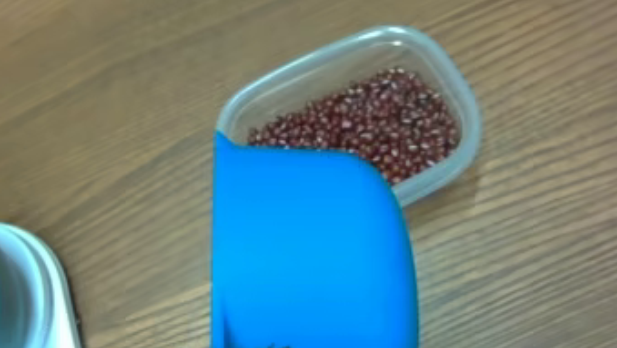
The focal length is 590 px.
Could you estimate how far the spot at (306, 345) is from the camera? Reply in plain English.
Somewhere near 0.095 m.
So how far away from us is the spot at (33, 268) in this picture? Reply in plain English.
The depth is 0.407 m.
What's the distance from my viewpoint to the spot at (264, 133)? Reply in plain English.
About 0.424 m from the camera.
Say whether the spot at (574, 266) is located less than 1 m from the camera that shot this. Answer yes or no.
Yes
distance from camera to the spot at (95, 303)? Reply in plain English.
Estimated at 0.432 m.
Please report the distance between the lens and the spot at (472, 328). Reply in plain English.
Around 0.395 m.
